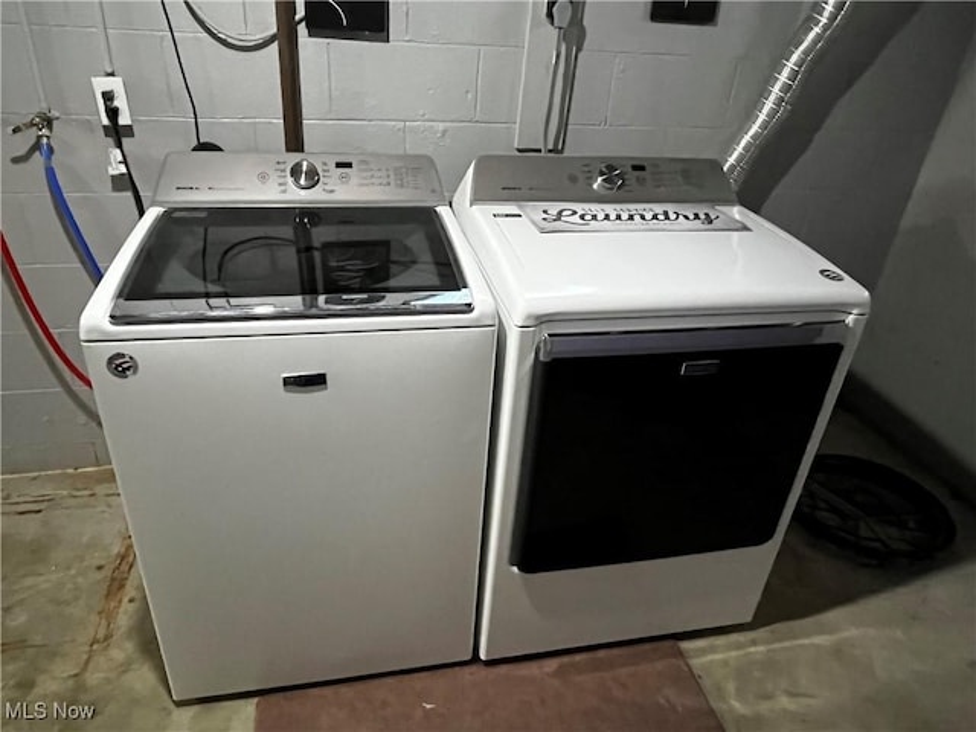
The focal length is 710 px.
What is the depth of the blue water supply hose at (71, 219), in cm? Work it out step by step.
Edge pixels: (39, 138), (97, 284)
Physical size: about 37.2 cm
Apparent size = sqrt((97 - 39)^2 + (284 - 138)^2) = 157 px
Depth = focal length * physical size / apparent size = 710 * 37.2 / 157 = 168.2 cm
